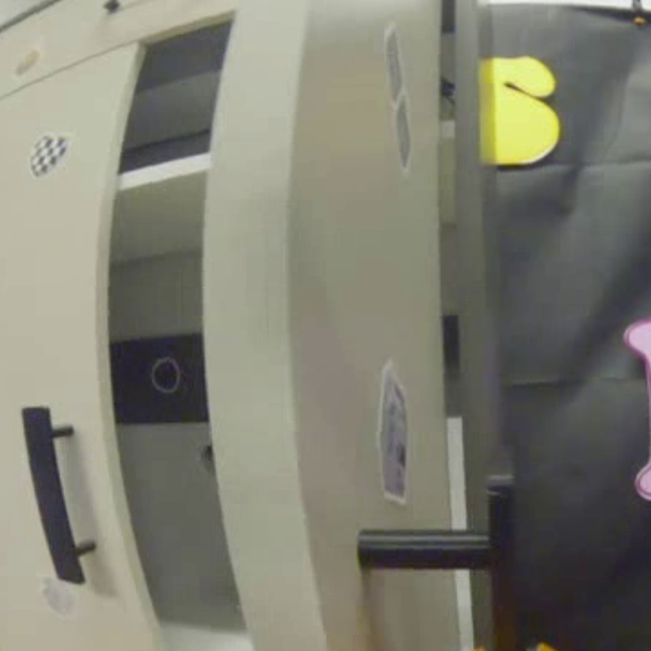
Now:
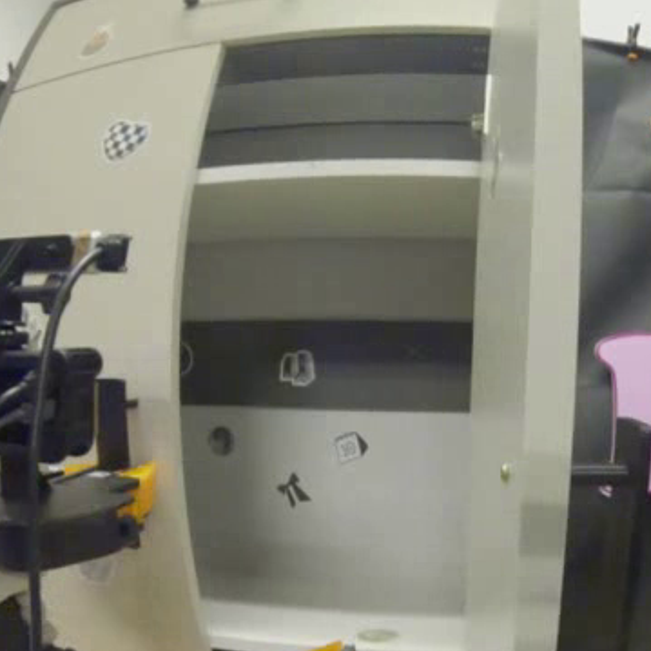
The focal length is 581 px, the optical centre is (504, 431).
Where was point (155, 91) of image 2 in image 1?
[77, 100]
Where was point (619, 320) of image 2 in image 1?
[649, 302]
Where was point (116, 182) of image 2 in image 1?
[42, 196]
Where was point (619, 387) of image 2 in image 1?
out of view
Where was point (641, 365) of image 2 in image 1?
out of view
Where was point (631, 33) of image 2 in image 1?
out of view
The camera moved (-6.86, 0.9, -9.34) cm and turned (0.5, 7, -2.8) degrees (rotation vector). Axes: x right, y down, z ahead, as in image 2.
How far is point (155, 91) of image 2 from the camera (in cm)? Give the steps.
Match in image 1: (77, 100)
Lens distortion: too large to triangulate
Depth by eye ≈ 36.0 cm
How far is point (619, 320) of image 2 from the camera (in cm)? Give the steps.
Match in image 1: (649, 302)
Lens distortion: too large to triangulate
Depth by eye ≈ 100.4 cm
